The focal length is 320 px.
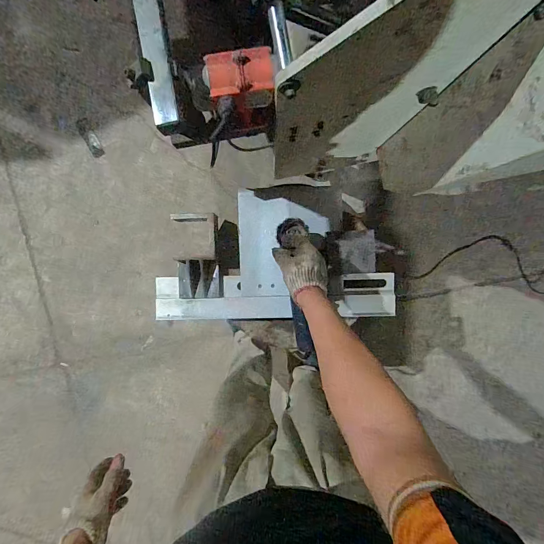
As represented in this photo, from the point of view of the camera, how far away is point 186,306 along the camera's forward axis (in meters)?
0.755

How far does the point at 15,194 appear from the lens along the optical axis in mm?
1250

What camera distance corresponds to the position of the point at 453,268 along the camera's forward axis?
120.4cm

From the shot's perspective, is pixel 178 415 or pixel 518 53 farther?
pixel 178 415

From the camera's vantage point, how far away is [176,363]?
4.314 ft

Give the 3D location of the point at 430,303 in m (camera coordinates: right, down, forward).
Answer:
(0.611, 0.123, 1.246)

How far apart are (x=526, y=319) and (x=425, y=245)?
1.689 feet

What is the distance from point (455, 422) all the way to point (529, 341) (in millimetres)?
440

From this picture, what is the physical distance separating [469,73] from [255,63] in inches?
11.51

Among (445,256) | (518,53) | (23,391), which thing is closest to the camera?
(518,53)

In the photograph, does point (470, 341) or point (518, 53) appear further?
point (470, 341)

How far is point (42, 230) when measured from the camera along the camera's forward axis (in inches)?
49.92

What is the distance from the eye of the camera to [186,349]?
1.302m

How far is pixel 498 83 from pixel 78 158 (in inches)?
52.67

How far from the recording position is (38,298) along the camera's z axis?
4.257 feet

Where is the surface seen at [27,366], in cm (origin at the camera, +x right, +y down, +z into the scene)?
(-100.9, 38.9, 133.4)

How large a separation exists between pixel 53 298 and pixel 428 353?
1.500 m

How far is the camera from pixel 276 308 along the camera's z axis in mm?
748

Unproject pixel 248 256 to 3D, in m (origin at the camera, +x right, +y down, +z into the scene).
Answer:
(-0.055, -0.037, 0.753)

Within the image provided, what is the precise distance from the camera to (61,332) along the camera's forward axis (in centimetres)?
130.3

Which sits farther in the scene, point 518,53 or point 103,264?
point 103,264

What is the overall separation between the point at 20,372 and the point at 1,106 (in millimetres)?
1048

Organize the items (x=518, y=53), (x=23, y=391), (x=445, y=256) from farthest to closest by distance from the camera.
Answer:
(x=23, y=391), (x=445, y=256), (x=518, y=53)
